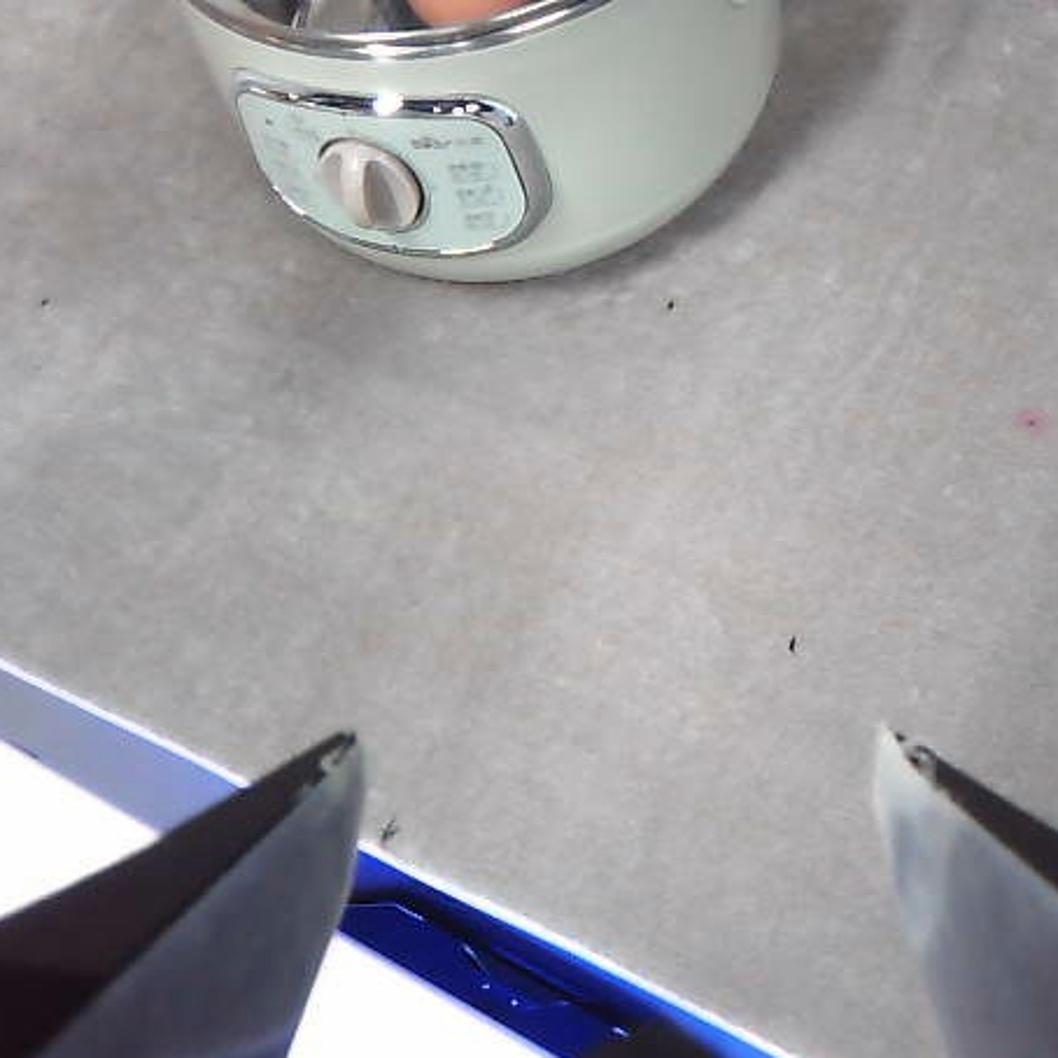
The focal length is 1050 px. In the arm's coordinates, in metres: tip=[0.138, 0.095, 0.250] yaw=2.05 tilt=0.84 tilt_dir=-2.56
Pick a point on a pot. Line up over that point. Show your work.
Pot: at (621, 129)
Spot straight below the gripper: (707, 958)
Gap right in the picture ≈ -0.023 m
Gap up in the picture ≈ 0.280 m
Picture right, in the arm's axes = (cos(yaw), sin(yaw)) = (cos(2.05), sin(2.05)) = (-0.461, 0.887)
Picture up, in the arm's axes = (-sin(yaw), cos(yaw)) = (-0.887, -0.461)
Move = gap right * picture right + gap up * picture up = -0.023 * (-0.461, 0.887) + 0.280 * (-0.887, -0.461) = (-0.238, -0.149) m
Target = tip + move = (0.138, 0.095) + (-0.238, -0.149) = (-0.100, -0.054) m
Length of the move = sqrt((-0.238)^2 + (-0.149)^2) = 0.281 m
Lined up before moving (within 0.02 m)? 0.281 >= 0.02, so no
